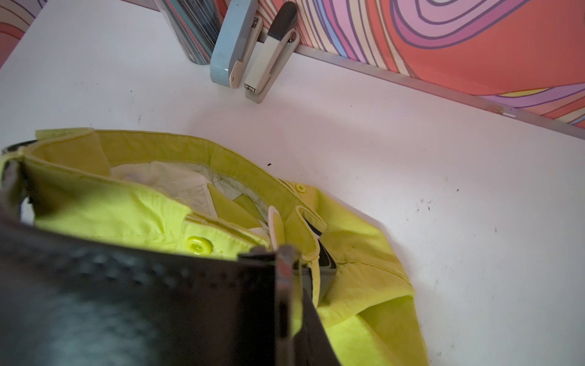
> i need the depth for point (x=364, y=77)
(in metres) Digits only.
0.378
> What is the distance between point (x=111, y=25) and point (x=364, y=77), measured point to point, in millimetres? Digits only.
511
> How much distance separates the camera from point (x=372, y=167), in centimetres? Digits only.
34.3
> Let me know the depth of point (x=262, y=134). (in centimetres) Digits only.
35.8
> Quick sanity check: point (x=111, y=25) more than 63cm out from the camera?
no
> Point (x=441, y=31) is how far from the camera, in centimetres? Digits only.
31.4
